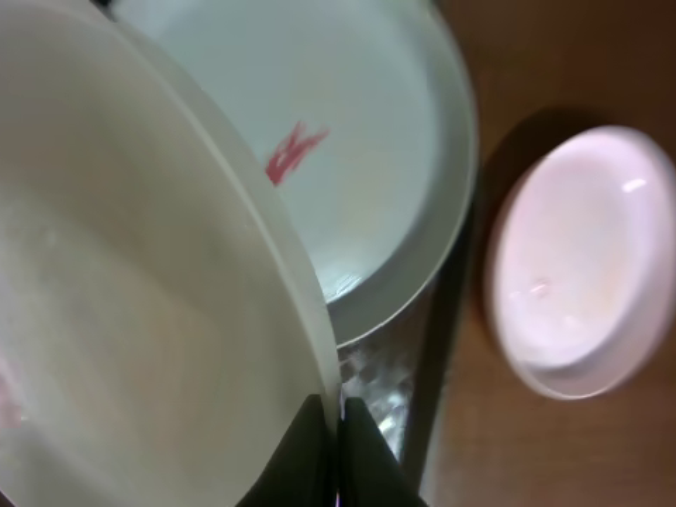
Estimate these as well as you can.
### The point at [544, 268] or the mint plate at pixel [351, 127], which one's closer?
The mint plate at pixel [351, 127].

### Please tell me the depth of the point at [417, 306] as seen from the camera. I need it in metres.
0.280 metres.

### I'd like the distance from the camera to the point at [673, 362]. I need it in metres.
0.415 metres.

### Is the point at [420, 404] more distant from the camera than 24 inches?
No.

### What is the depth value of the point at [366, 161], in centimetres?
25.5 centimetres.

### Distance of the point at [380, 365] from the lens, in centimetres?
27.3 centimetres.

